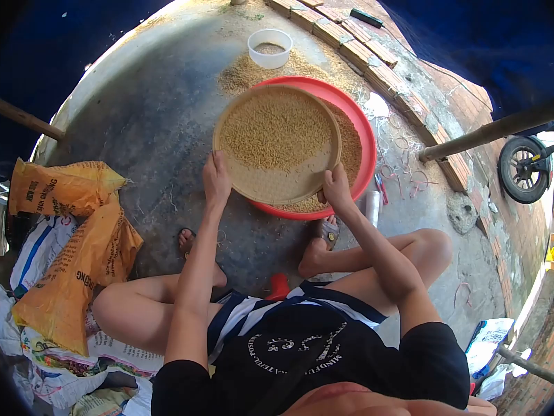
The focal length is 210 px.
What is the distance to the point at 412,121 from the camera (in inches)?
28.26

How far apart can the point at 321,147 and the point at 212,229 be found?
28.3 centimetres

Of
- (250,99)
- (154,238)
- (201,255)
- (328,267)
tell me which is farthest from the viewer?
(154,238)

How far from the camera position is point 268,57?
0.69 meters

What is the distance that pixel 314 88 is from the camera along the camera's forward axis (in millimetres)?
642

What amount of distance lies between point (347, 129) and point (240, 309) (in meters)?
0.62

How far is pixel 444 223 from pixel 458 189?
7.00 inches

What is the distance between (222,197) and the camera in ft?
1.29

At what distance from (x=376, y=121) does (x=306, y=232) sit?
527 millimetres

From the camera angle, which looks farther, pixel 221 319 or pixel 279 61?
pixel 279 61

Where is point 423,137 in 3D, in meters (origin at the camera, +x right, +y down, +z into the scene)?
(0.628, -0.304, 0.720)

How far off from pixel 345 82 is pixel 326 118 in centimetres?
49.6

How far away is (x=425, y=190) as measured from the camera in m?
0.73

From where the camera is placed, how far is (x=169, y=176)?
0.69 meters

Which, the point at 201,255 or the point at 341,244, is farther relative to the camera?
the point at 341,244

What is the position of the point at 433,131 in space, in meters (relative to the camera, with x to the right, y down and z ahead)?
(0.649, -0.321, 0.668)

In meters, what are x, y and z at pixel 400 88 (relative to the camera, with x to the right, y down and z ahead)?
(0.510, -0.501, 0.677)

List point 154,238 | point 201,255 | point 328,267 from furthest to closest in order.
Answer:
point 154,238 > point 328,267 > point 201,255

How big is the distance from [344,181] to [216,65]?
2.538 ft

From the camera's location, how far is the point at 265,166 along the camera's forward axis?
433 mm

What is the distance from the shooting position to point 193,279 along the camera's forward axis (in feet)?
1.15

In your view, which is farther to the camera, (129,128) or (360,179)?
(129,128)

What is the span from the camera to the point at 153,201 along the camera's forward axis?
672 mm
